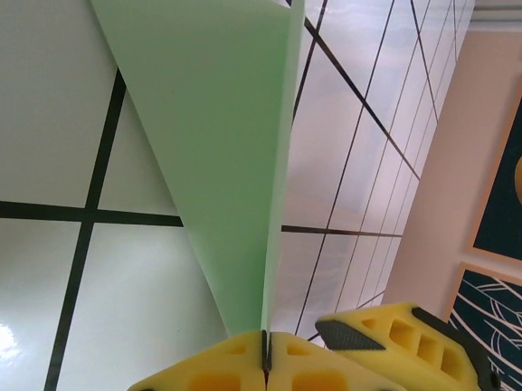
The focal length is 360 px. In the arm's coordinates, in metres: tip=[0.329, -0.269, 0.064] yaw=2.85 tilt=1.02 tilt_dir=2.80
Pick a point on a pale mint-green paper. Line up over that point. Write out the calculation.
Pale mint-green paper: at (207, 67)
Where the gripper would land: (127, 280)
Offset right in the image ≈ 0.046 m
Offset up in the image ≈ 0.061 m
Image right, in the arm's axes = (cos(yaw), sin(yaw)) = (cos(2.85), sin(2.85)) = (-0.958, 0.287)
Image up, in the arm's axes = (-sin(yaw), cos(yaw)) = (-0.287, -0.958)
Move = offset right × image right + offset up × image up = 0.046 × (-0.958, 0.287) + 0.061 × (-0.287, -0.958) = (-0.062, -0.045) m
New position = tip + move = (0.329, -0.269) + (-0.062, -0.045) = (0.267, -0.314) m
Distance to move = √((-0.062)² + (-0.045)²) = 0.077 m
Lined up before the move (within 0.02 m)? 0.077 ≥ 0.02, so no
